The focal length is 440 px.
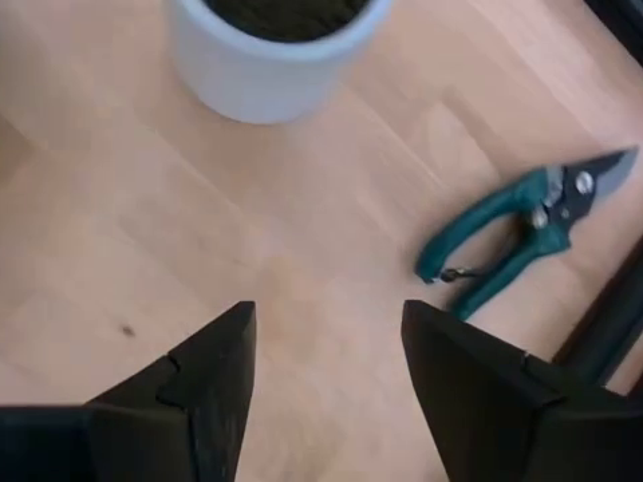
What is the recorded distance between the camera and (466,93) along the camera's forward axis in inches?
10.35

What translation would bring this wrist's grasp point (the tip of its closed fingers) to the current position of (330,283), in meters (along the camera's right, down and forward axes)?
(0.003, 0.004, 0.125)

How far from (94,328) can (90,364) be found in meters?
0.02

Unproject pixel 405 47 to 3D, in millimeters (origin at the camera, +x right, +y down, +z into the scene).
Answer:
(48, -112, 255)

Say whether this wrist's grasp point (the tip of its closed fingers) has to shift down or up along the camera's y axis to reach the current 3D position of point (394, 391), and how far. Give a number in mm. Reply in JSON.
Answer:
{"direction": "down", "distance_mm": 63}

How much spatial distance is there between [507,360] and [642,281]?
9.81 inches

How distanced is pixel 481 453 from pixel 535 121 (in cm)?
25.0

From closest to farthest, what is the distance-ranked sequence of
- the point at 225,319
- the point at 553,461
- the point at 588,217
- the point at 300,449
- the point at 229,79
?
the point at 553,461 → the point at 225,319 → the point at 229,79 → the point at 300,449 → the point at 588,217

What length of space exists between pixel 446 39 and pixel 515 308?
6.43 inches

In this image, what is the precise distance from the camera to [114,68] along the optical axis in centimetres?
21.2

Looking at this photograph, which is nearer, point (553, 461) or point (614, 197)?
point (553, 461)

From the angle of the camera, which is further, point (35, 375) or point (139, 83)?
point (139, 83)

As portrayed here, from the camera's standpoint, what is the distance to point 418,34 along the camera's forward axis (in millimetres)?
257

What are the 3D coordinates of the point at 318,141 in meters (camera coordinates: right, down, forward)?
(-0.003, -0.054, 0.238)

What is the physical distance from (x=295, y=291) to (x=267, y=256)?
2.4cm

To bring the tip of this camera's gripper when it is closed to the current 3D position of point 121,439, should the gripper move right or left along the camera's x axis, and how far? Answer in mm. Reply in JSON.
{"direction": "left", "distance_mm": 19}

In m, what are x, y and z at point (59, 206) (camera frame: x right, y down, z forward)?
(-0.128, -0.017, 0.201)

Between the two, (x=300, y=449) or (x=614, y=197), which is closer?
(x=300, y=449)

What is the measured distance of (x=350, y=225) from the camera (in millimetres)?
239

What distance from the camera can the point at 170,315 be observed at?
0.695ft

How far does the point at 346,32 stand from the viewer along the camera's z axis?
162 millimetres

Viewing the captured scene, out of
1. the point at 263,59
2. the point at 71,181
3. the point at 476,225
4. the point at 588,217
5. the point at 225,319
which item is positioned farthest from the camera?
the point at 588,217

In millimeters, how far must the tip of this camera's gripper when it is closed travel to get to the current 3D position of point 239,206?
128

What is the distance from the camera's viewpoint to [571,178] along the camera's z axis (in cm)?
26.1

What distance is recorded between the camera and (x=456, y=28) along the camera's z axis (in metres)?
0.26

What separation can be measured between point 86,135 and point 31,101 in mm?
31

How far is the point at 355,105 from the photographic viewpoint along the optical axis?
0.24 meters
